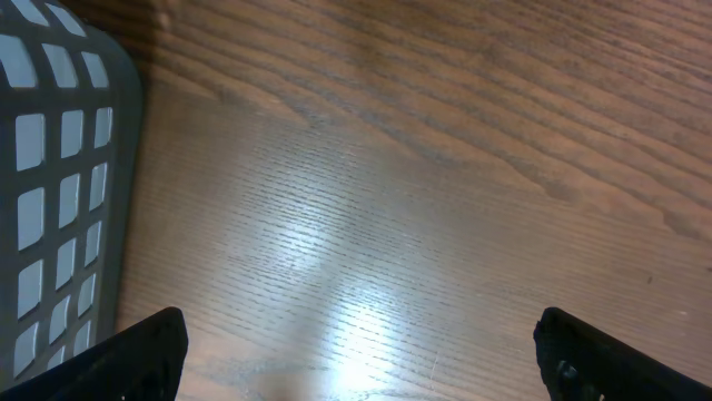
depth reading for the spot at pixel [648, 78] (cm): 21
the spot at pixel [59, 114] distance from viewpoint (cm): 16
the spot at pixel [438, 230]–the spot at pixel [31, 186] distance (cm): 22
